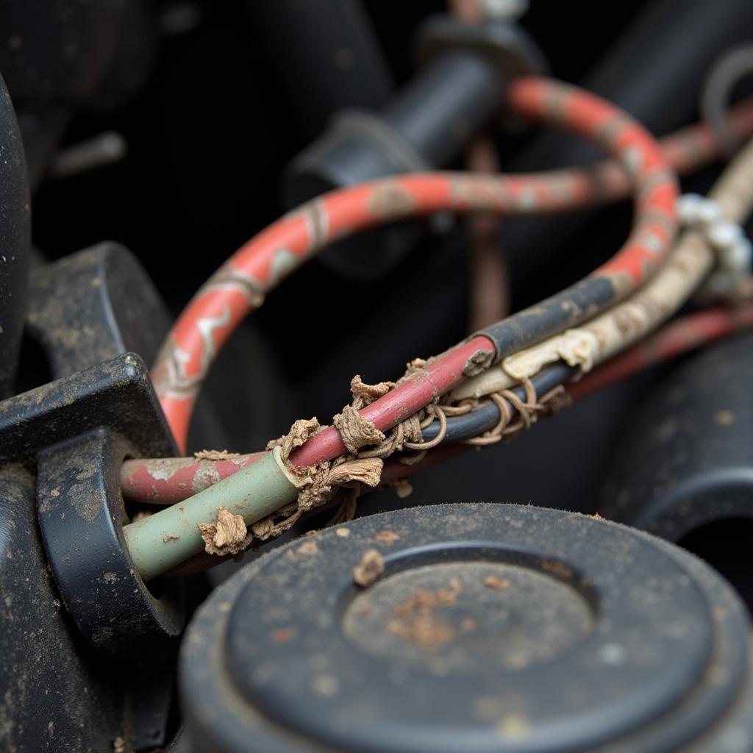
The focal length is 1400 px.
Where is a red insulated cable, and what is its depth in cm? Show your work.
Position in the image: (400, 401)
Endpoints: (294, 465), (492, 343)
Apparent size = √((492 − 294)² + (465 − 343)²) = 233 px
Actual size ≈ 3.0 cm
Distance = focal length × actual size / apparent size = 1400 × 3.0 / 233 = 18.0 cm
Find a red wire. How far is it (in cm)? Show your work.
Position in the image: (394, 206)
Endpoints: (153, 371), (650, 137)
Apparent size = √((650 − 153)² + (371 − 137)²) = 549 px
Actual size ≈ 9.4 cm
Distance = focal length × actual size / apparent size = 1400 × 9.4 / 549 = 24.0 cm
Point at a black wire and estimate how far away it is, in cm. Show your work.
Position in the image: (493, 411)
Endpoints: (425, 441), (575, 366)
Apparent size = √((575 − 425)² + (441 − 366)²) = 168 px
Actual size ≈ 2.3 cm
Distance = focal length × actual size / apparent size = 1400 × 2.3 / 168 = 19.2 cm
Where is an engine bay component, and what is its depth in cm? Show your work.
Position in the image: (413, 126)
Endpoints: (325, 255), (510, 25)
Apparent size = √((510 − 325)² + (255 − 25)²) = 295 px
Actual size ≈ 6.5 cm
Distance = focal length × actual size / apparent size = 1400 × 6.5 / 295 = 30.8 cm
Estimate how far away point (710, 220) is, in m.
0.260
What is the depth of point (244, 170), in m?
0.377
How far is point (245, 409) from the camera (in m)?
0.375
